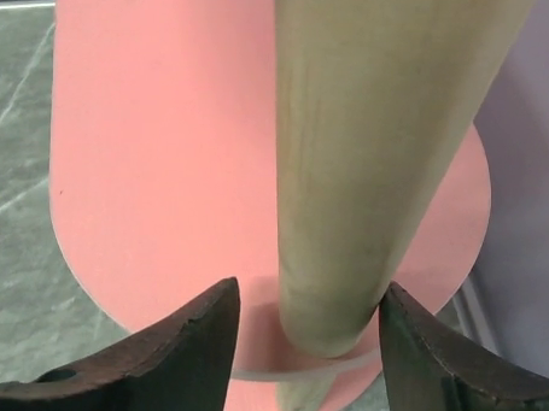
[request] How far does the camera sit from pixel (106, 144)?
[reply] Around 0.200 m
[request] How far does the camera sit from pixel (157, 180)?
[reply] Around 0.190 m
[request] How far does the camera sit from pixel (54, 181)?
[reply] Around 0.192 m
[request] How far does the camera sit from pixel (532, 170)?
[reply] Around 0.322 m
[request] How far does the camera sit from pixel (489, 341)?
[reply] Around 0.353 m
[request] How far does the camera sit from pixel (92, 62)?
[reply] Around 0.223 m
